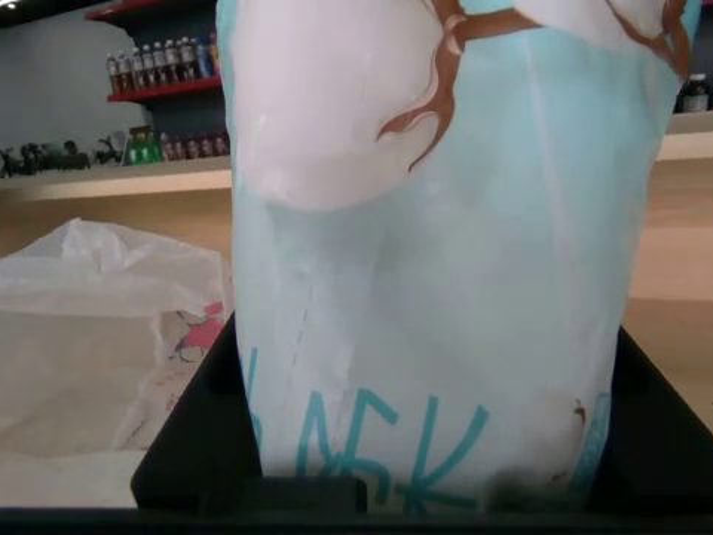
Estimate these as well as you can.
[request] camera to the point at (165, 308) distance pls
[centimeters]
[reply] Approximately 47 cm.
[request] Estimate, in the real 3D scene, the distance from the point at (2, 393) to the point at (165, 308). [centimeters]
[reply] Approximately 14 cm.
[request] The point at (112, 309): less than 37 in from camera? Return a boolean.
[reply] True
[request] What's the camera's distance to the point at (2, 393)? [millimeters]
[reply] Approximately 420 mm.
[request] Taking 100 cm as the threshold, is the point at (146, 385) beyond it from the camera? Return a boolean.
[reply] False
